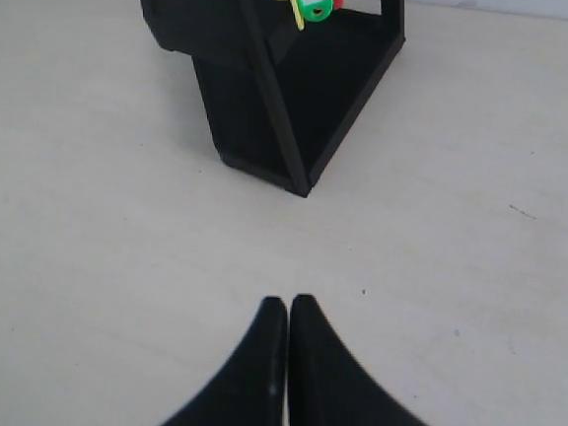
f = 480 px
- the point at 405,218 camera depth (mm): 435
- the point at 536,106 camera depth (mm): 465
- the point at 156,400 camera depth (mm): 403
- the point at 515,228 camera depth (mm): 407
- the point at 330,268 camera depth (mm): 427
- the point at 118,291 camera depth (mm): 468
